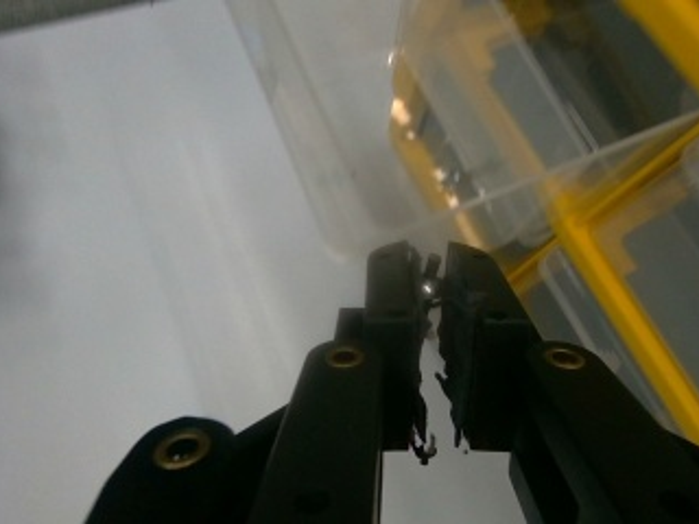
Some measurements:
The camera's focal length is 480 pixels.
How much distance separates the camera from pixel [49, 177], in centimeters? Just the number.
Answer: 33.9
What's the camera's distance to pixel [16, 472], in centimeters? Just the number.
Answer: 27.6
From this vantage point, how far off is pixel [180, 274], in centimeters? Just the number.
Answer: 32.1
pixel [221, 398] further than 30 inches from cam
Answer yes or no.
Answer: No.
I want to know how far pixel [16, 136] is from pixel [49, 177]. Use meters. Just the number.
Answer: 0.043
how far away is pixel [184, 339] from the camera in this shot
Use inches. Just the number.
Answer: 12.1
